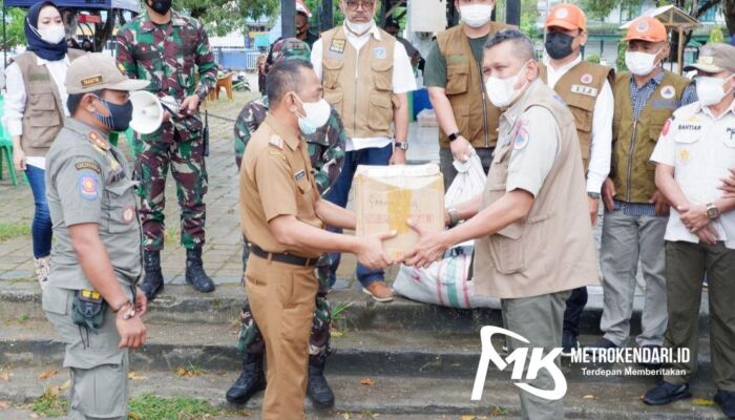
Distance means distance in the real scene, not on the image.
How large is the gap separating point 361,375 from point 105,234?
2.17 metres

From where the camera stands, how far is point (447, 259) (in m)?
5.03

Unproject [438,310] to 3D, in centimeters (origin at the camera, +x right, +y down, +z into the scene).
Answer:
(45, 64, 521)

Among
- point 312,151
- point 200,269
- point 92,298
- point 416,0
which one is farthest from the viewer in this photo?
point 416,0

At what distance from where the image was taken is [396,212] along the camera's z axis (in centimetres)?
346

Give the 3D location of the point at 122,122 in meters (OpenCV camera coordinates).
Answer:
(-1.03, -0.37, 3.42)

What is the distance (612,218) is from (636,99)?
2.30 ft

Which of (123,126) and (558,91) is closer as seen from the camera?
(123,126)

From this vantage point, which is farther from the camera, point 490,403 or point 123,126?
point 490,403

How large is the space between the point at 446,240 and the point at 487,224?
207mm

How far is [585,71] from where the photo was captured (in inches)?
183

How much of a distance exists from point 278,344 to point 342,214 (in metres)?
0.75

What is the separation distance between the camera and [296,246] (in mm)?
3455

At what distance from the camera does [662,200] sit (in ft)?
14.8

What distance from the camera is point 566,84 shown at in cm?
462

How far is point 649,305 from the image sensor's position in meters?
4.75

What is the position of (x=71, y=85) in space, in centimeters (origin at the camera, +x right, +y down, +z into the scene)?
(-120, -51, 330)

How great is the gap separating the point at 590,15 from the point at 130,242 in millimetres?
48517

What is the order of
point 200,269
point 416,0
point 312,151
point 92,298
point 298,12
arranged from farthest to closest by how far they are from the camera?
point 416,0 → point 298,12 → point 200,269 → point 312,151 → point 92,298

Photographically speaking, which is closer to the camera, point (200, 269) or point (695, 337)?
point (695, 337)

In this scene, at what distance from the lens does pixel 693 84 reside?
179 inches

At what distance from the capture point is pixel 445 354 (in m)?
4.96

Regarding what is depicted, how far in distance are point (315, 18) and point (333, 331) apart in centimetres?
670
